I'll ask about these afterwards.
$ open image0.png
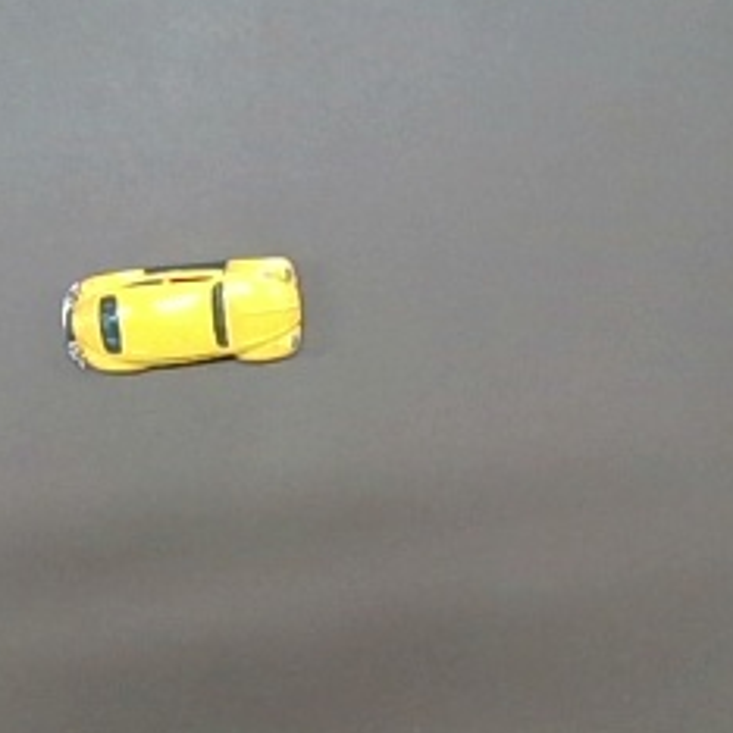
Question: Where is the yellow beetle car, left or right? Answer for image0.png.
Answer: Left.

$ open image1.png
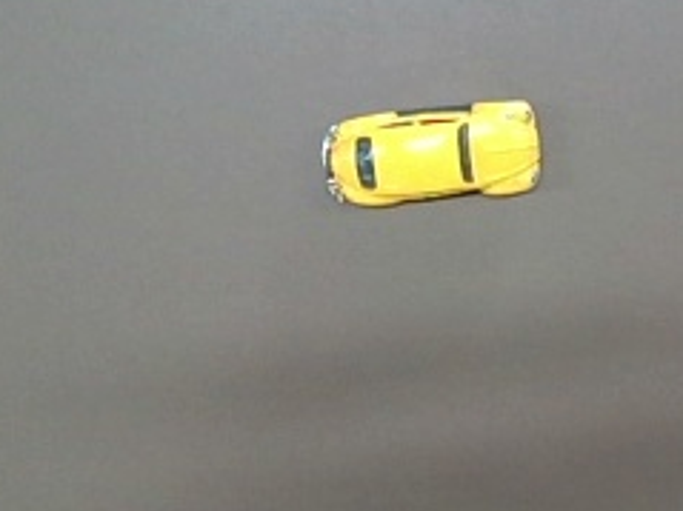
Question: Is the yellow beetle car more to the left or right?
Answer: Right.

